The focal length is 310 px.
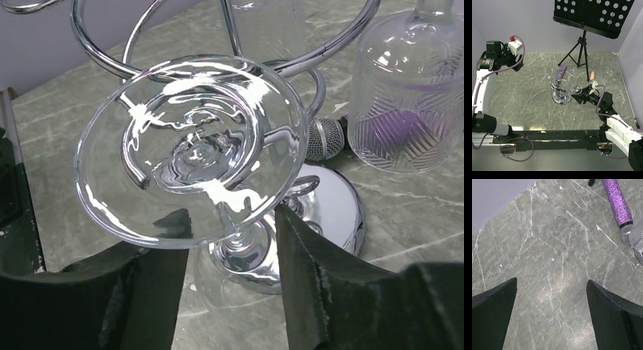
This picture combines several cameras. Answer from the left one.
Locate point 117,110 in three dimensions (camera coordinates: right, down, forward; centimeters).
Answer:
(-3.8, -2.2, 10.6)

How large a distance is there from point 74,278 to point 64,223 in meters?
0.395

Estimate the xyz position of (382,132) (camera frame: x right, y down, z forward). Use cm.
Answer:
(8.7, -2.5, 17.9)

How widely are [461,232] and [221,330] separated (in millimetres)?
240

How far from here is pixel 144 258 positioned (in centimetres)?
8.6

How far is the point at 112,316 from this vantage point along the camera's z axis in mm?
65

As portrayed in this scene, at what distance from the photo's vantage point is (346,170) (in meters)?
0.354

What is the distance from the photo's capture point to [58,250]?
386 millimetres

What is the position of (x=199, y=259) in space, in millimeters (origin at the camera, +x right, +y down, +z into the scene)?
(-34, 89, 331)

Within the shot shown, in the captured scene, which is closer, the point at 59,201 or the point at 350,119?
the point at 350,119

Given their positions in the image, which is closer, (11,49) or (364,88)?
(364,88)

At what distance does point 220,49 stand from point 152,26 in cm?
24.1

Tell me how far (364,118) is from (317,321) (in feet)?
0.492

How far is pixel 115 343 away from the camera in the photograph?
0.070m

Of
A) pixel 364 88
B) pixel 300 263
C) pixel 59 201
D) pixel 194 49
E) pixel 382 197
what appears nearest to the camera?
pixel 300 263

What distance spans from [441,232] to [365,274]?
0.914 ft

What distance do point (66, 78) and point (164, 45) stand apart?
21.6cm

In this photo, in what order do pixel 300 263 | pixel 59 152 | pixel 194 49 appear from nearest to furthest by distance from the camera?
pixel 300 263, pixel 59 152, pixel 194 49

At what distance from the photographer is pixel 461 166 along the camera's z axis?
1.057ft

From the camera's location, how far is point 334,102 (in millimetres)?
427

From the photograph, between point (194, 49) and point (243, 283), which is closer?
point (243, 283)

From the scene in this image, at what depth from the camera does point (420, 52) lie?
0.150 m

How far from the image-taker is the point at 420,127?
165mm
